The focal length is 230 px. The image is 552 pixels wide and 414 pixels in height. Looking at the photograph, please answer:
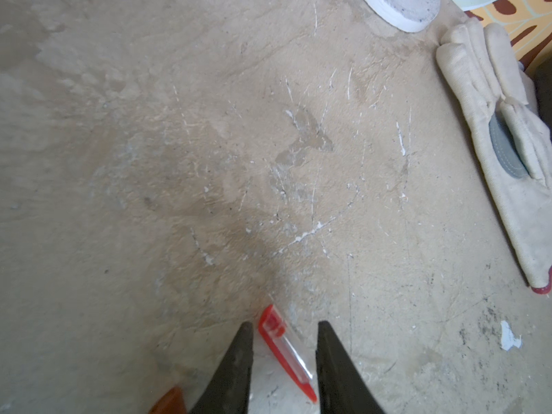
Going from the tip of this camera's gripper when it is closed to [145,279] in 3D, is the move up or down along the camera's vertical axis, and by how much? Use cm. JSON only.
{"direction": "up", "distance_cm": 2.2}

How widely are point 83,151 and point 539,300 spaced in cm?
35.8

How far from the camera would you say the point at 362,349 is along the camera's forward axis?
0.129m

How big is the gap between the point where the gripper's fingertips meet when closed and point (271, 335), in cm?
1.8

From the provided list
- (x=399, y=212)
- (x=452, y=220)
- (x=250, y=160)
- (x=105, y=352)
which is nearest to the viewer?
(x=105, y=352)

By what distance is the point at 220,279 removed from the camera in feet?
0.356

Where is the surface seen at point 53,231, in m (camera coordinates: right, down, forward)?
(-0.083, 0.009, 0.090)

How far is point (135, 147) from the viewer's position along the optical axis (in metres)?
0.106

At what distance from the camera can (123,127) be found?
0.106 metres

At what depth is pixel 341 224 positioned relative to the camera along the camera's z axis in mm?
139

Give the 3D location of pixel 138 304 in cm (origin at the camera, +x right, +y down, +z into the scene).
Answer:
(-5.5, 3.7, 9.6)

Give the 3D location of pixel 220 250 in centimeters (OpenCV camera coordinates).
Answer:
(-2.6, 1.9, 11.1)

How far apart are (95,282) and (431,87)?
271 mm

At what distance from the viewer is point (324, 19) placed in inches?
6.61

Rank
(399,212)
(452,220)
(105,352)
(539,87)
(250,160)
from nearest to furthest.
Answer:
(105,352), (250,160), (399,212), (452,220), (539,87)

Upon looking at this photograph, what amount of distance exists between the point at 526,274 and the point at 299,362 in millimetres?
225

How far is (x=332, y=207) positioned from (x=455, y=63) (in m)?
0.178

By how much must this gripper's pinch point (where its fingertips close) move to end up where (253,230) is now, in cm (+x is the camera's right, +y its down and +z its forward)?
(-1.5, -3.8, 2.3)

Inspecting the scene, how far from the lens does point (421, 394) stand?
138mm

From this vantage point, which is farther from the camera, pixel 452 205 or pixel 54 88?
pixel 452 205

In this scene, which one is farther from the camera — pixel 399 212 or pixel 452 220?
pixel 452 220

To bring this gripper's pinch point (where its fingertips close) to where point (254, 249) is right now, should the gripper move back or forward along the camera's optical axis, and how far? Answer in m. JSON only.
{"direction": "forward", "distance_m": 0.022}

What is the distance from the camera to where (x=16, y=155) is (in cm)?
9.1

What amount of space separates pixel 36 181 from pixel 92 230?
0.084 ft

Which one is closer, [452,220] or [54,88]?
[54,88]

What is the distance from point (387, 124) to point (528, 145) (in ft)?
0.537

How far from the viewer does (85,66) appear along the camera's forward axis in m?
0.104
